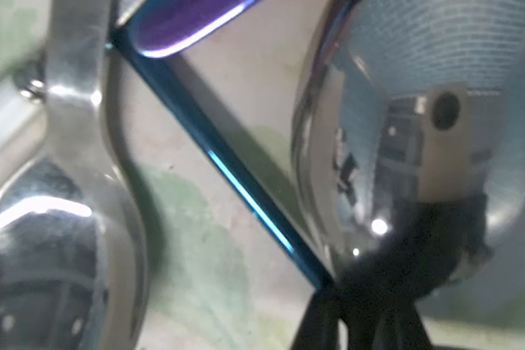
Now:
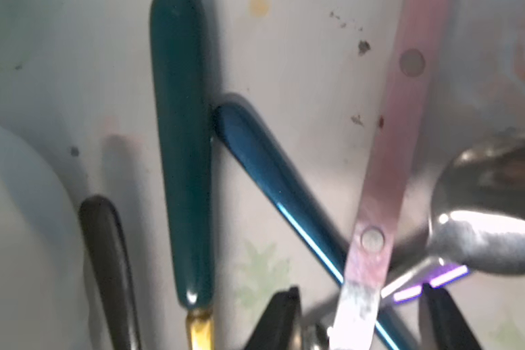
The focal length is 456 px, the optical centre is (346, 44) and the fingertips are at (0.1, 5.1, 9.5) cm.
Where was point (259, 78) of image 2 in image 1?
out of view
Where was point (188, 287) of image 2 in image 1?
out of view
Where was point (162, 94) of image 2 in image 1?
out of view
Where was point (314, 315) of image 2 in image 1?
[41, 44]
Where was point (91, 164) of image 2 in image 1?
out of view
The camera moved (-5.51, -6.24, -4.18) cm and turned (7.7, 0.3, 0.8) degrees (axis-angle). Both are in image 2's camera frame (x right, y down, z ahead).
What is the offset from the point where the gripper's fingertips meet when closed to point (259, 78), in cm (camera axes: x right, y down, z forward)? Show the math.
Same point in image 1: out of view, so can't triangulate
Estimated depth ≈ 13.7 cm
Right of the camera = (x - centre x) · depth / focal length = (259 - 346) · 13.7 / 456 = -2.6 cm
Down from the camera = (y - centre y) · depth / focal length = (78 - 44) · 13.7 / 456 = 1.0 cm
From the fingertips = (right, down, depth) - fingertips = (-2.6, 1.0, 13.7) - (0.1, 5.1, 9.5) = (-2.7, -4.1, 4.2) cm
Between the fingers? no
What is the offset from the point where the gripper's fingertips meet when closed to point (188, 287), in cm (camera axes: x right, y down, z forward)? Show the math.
Same point in image 1: out of view, so can't triangulate
Estimated depth ≈ 13.1 cm
Right of the camera ≈ -4.5 cm
Down from the camera ≈ 6.5 cm
From the fingertips = (right, down, depth) - fingertips = (-4.5, 6.5, 13.1) - (0.1, 5.1, 9.5) = (-4.6, 1.4, 3.6) cm
Between the fingers? no
